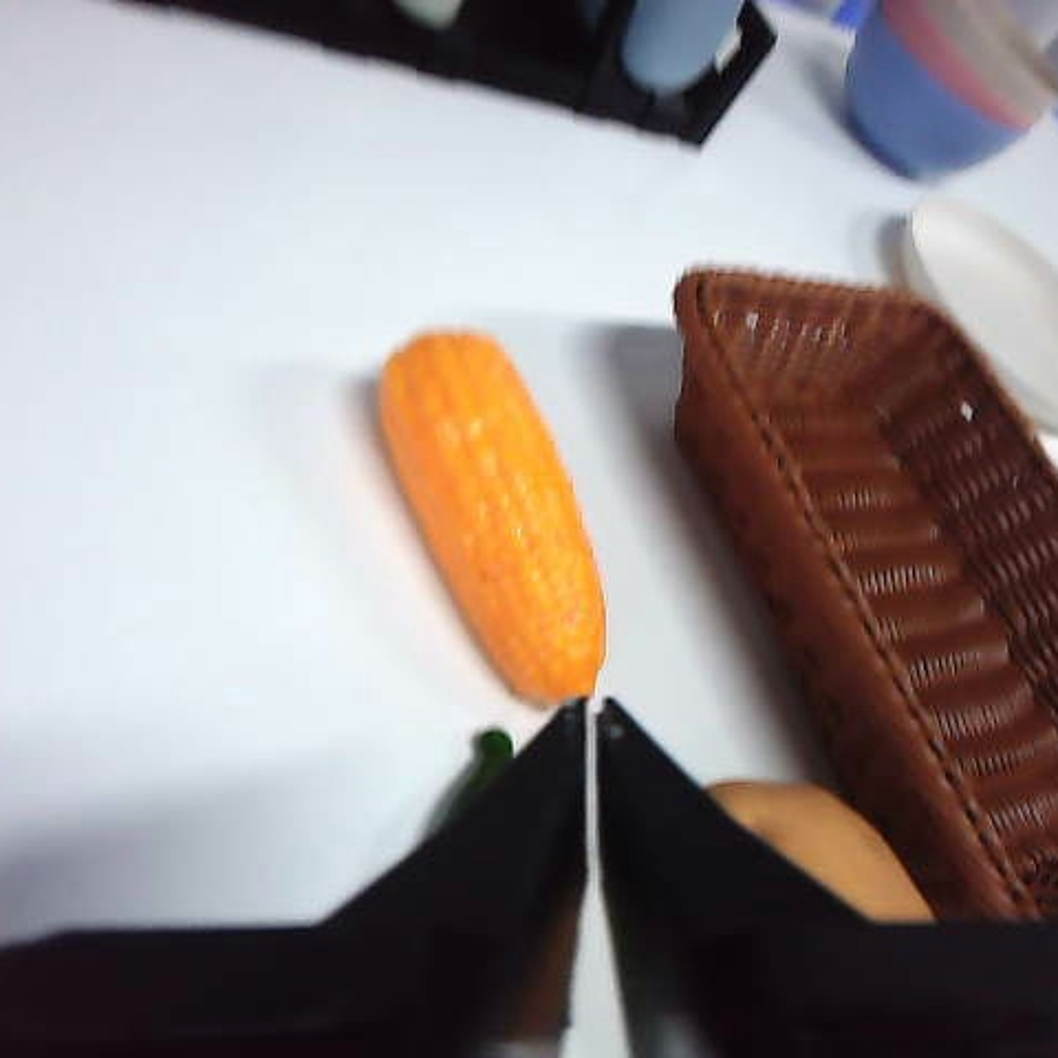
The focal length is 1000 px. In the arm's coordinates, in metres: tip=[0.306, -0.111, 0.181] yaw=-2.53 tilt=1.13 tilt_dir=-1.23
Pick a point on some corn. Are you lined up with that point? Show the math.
Corn: at (492, 508)
Spot straight below the gripper: (267, 1027)
Gap right in the image ~ 0.029 m
Gap up in the image ~ 0.143 m
Image right, in the arm's axes = (cos(yaw), sin(yaw)) = (cos(-2.53), sin(-2.53)) = (-0.819, -0.574)
Image up, in the arm's axes = (-sin(yaw), cos(yaw)) = (0.574, -0.819)
Move = gap right * image right + gap up * image up = 0.029 * (-0.819, -0.574) + 0.143 * (0.574, -0.819) = (0.058, -0.134) m
New position = tip + move = (0.306, -0.111) + (0.058, -0.134) = (0.364, -0.245) m
Length of the move = sqrt(0.058**2 + (-0.134)**2) = 0.146 m
Lined up (within 0.02 m)? 0.146 >= 0.02, so no
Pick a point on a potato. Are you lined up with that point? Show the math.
Potato: at (818, 849)
Spot straight below the gripper: (267, 1027)
Gap right in the image ~ 0.127 m
Gap up in the image ~ 0.045 m
Image right, in the arm's axes = (cos(yaw), sin(yaw)) = (cos(-2.53), sin(-2.53)) = (-0.819, -0.574)
Image up, in the arm's axes = (-sin(yaw), cos(yaw)) = (0.574, -0.819)
Move = gap right * image right + gap up * image up = 0.127 * (-0.819, -0.574) + 0.045 * (0.574, -0.819) = (-0.078, -0.110) m
New position = tip + move = (0.306, -0.111) + (-0.078, -0.110) = (0.228, -0.221) m
Length of the move = sqrt((-0.078)**2 + (-0.110)**2) = 0.135 m
Lined up (within 0.02 m)? 0.135 >= 0.02, so no
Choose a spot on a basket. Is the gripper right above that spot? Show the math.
Basket: at (973, 640)
Spot straight below the gripper: (267, 1027)
Gap right in the image ~ 0.274 m
Gap up in the image ~ 0.185 m
Image right, in the arm's axes = (cos(yaw), sin(yaw)) = (cos(-2.53), sin(-2.53)) = (-0.819, -0.574)
Image up, in the arm's axes = (-sin(yaw), cos(yaw)) = (0.574, -0.819)
Move = gap right * image right + gap up * image up = 0.274 * (-0.819, -0.574) + 0.185 * (0.574, -0.819) = (-0.118, -0.309) m
New position = tip + move = (0.306, -0.111) + (-0.118, -0.309) = (0.188, -0.420) m
Length of the move = sqrt((-0.118)**2 + (-0.309)**2) = 0.331 m
Lined up (within 0.02 m)? 0.331 >= 0.02, so no
